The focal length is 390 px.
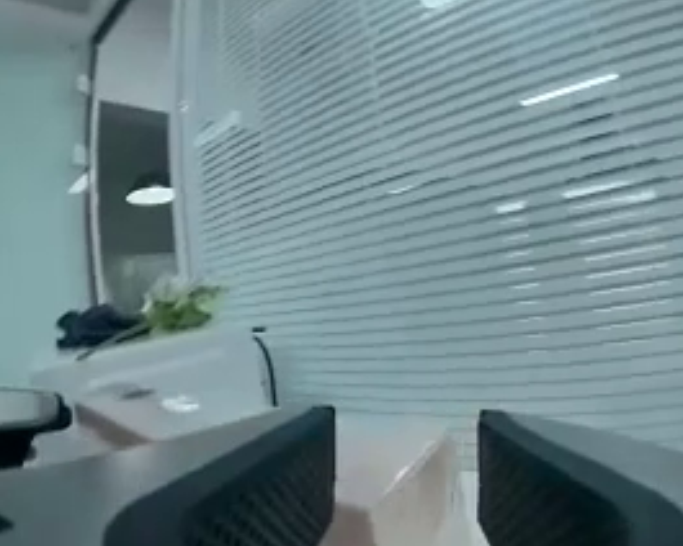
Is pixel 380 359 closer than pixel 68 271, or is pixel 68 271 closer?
pixel 380 359

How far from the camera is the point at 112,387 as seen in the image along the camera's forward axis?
17.90 inches

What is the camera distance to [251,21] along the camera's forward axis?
786mm

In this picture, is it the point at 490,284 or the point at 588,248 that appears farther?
the point at 490,284

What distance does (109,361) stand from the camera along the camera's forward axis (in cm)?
45.8

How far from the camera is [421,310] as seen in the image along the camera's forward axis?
1.857ft

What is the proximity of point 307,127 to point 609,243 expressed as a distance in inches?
21.09

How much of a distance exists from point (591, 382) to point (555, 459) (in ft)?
1.453

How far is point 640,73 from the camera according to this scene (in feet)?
1.099

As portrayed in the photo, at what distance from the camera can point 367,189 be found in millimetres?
610

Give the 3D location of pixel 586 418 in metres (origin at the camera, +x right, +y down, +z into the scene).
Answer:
(0.300, 0.193, 0.421)

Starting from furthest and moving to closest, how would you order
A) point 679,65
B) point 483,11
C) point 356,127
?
point 356,127 > point 483,11 > point 679,65

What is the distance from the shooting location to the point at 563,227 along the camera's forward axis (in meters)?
0.425

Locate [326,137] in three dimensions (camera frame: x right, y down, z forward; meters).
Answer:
(-0.031, -0.236, 0.658)

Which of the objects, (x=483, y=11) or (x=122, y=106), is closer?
(x=483, y=11)

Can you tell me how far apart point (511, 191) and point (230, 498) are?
1.573 feet

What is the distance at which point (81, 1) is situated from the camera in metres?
1.524

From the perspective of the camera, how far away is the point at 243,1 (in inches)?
31.79

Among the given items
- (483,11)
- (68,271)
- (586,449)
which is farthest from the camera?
(68,271)

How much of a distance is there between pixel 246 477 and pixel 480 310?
47.7cm

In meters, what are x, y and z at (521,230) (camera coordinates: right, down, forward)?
(0.230, -0.052, 0.460)

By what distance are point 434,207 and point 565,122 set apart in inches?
8.42

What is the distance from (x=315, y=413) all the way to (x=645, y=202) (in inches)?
17.54
